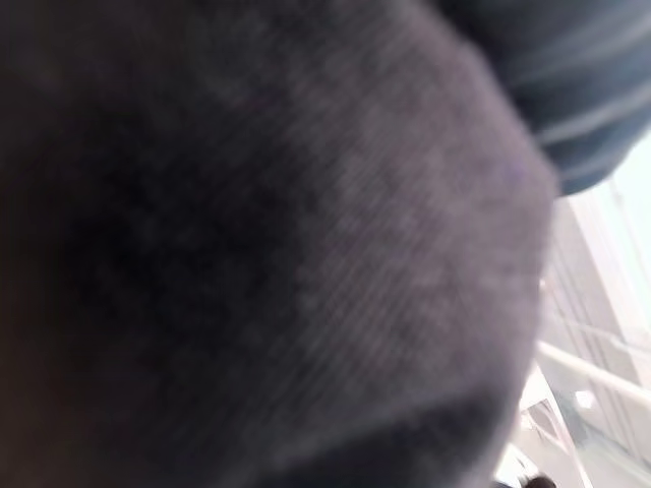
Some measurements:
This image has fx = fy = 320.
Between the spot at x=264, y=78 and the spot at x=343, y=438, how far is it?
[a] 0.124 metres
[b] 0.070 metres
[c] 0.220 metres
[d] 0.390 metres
b
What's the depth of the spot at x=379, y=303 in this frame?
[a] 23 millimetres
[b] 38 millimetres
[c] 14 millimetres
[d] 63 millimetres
d
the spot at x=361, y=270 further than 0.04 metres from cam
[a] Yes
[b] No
a
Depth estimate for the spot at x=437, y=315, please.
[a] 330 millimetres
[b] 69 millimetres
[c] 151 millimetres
b
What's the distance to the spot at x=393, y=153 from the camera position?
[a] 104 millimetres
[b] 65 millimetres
b
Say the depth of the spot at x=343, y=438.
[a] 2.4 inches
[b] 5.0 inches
a
